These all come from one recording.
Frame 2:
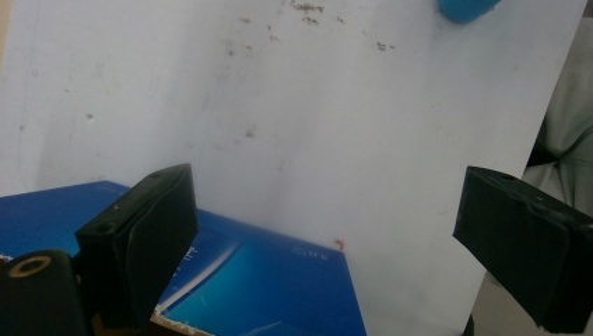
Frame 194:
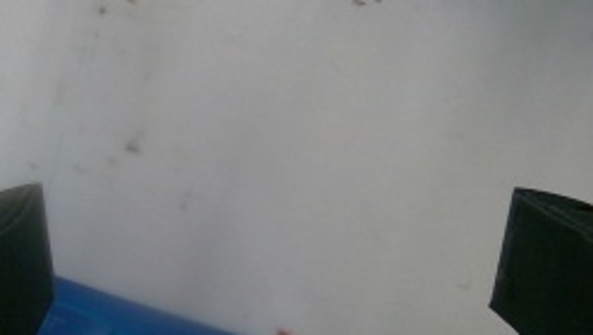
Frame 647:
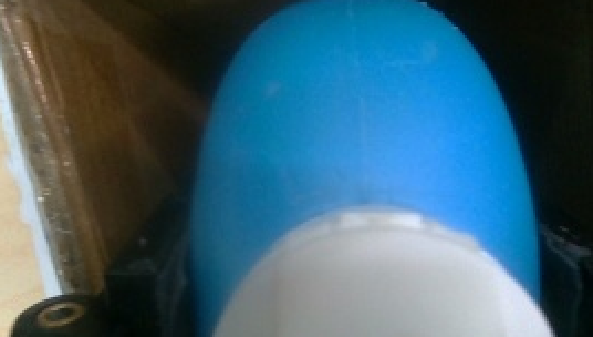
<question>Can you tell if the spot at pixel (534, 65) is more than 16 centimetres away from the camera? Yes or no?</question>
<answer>No.</answer>
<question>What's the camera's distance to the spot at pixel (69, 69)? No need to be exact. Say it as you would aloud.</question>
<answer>Eight centimetres.</answer>
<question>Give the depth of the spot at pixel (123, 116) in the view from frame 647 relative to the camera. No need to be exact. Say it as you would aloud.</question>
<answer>Nine centimetres.</answer>
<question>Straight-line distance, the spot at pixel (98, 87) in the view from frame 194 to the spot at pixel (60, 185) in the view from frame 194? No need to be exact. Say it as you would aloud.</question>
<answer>Six centimetres.</answer>
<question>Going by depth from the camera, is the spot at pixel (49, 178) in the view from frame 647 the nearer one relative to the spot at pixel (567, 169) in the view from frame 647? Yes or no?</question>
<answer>Yes.</answer>
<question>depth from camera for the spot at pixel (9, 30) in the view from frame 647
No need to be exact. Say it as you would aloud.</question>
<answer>Seven centimetres.</answer>
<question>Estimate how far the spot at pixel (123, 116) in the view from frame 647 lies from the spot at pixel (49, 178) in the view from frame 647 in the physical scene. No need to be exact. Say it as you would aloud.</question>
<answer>Three centimetres.</answer>
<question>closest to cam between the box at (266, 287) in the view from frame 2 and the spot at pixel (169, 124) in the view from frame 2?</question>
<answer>The box at (266, 287) in the view from frame 2.</answer>
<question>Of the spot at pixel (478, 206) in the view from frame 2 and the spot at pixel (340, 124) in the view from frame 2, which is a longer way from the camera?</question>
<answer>The spot at pixel (340, 124) in the view from frame 2.</answer>
